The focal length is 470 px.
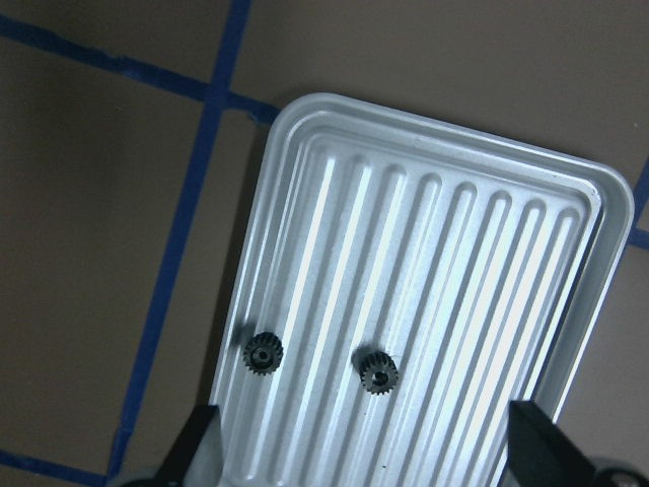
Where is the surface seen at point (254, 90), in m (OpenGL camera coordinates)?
(-0.037, 0.079, -0.243)

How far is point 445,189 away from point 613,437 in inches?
7.64

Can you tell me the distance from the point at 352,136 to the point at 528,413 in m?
0.160

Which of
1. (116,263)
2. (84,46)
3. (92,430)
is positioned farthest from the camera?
(92,430)

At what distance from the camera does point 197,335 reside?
0.885ft

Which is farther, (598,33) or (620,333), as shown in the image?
(620,333)

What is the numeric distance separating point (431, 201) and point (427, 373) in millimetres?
102

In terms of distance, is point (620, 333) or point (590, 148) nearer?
point (590, 148)

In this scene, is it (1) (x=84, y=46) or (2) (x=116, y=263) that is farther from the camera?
(2) (x=116, y=263)

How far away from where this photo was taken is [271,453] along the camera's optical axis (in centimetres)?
28.5

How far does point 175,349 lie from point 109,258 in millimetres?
63

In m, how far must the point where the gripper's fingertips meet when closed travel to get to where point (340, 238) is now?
0.116

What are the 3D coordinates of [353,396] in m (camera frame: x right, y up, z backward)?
(0.016, -0.090, -0.280)

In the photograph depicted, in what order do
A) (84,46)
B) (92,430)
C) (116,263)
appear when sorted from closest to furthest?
(84,46) → (116,263) → (92,430)

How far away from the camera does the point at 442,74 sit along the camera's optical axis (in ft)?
0.802

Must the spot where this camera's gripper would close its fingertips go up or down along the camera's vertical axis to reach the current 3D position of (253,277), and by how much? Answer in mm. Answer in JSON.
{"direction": "up", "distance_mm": 39}

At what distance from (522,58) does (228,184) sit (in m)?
0.167

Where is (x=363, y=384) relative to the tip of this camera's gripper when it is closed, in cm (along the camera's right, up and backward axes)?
(0.9, -2.1, -10.5)

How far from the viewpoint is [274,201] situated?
253 mm

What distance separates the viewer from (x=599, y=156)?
10.07 inches

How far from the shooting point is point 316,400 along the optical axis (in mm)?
279

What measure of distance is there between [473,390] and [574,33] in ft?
0.669

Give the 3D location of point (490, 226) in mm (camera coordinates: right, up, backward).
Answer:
(90, 9, -261)

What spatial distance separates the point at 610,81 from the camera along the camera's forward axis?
0.248 m

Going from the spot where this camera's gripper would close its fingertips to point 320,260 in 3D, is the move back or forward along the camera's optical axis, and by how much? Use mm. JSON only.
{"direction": "forward", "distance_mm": 101}

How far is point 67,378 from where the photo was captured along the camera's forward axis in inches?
10.74

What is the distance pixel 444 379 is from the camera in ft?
0.917
